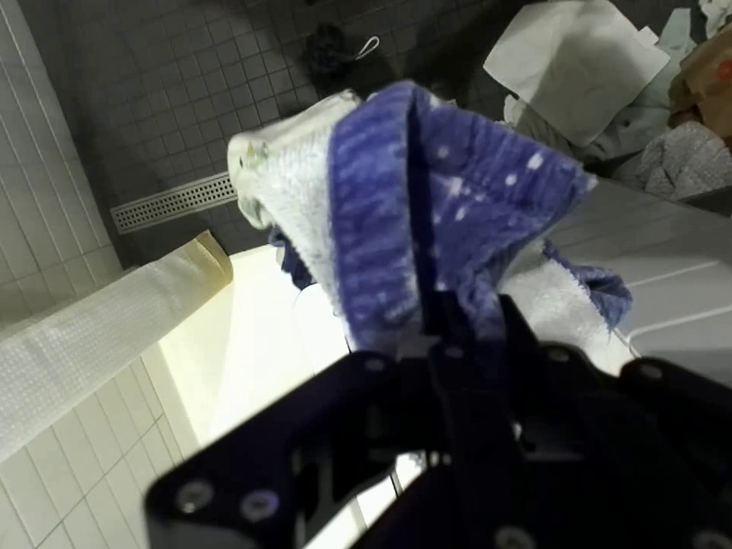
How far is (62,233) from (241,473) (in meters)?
1.368

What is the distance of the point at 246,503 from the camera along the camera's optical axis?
8.5cm

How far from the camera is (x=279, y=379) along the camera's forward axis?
5.016ft

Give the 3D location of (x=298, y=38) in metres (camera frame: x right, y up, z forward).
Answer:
(-0.157, 0.554, 1.316)

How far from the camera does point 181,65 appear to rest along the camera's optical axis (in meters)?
1.357

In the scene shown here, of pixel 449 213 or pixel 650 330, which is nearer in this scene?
pixel 449 213

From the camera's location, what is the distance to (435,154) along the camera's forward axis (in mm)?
164

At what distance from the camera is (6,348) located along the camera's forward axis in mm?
751

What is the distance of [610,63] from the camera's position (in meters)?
1.184

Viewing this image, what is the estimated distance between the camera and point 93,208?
141.1 cm

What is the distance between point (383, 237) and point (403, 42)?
1.246 meters

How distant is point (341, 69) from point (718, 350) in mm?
1183

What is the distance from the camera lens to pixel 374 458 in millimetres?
122

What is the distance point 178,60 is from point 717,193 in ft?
3.890

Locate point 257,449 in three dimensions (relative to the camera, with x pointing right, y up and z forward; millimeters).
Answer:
(-18, -29, 94)

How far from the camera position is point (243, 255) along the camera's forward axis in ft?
4.778

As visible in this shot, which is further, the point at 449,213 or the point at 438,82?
the point at 438,82

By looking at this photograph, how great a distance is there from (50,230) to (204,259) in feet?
1.085

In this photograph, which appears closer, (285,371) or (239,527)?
(239,527)

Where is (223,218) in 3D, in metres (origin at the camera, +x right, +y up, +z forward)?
(-0.369, 0.146, 1.463)

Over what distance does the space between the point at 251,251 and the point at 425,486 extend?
1404mm

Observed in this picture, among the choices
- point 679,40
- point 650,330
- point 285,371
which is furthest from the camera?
point 285,371

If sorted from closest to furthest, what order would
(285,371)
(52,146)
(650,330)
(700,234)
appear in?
(650,330), (700,234), (52,146), (285,371)
